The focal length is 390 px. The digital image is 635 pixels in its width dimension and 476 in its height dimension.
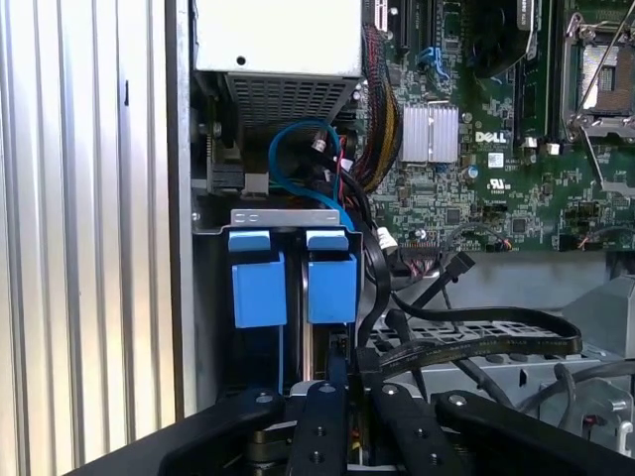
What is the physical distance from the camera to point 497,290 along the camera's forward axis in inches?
13.15

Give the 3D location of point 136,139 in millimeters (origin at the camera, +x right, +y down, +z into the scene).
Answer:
(-139, -79, 297)

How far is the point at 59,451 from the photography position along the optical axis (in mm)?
302

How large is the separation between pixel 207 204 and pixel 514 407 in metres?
0.208

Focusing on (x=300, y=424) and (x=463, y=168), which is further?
(x=463, y=168)

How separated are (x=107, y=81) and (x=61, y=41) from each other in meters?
0.042

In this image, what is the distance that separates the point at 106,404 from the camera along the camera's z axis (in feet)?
0.999

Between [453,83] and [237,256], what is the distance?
237 millimetres

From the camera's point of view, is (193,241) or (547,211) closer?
(193,241)

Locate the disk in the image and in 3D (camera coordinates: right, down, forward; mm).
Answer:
[333,288], at (6, 19, 163)

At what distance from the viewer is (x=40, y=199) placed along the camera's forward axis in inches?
11.39

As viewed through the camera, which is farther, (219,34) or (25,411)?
(25,411)

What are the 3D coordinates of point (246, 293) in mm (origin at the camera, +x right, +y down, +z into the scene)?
(-29, 20, 158)

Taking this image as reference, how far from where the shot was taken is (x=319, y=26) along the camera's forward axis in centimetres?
14.6

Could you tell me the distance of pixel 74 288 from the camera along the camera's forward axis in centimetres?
29.6

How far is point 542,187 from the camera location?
1.044 ft

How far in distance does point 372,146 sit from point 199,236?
12.1 cm

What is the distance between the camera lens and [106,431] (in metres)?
0.306
